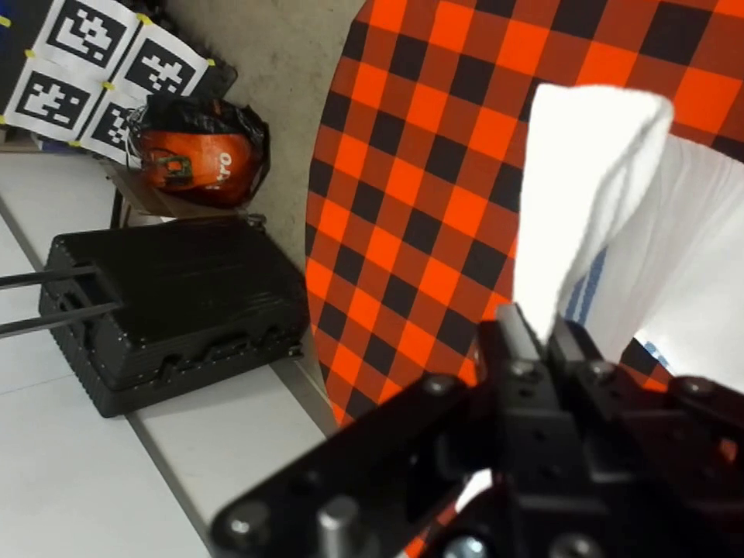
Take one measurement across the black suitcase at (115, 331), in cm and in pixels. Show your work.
Physical size ≈ 46.6 cm
Edges: (104, 230), (125, 412)
Apparent size = √((125 - 104)² + (412 - 230)²) = 183 px
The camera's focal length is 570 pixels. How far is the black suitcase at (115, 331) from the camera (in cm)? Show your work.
Depth = focal length × physical size / apparent size = 570 × 46.6 / 183 = 145.1 cm
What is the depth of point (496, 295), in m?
0.572
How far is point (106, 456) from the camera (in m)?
1.337
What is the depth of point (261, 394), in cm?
168.9
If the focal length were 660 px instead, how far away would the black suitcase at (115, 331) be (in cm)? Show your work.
Depth = focal length × physical size / apparent size = 660 × 46.6 / 183 = 168.1 cm
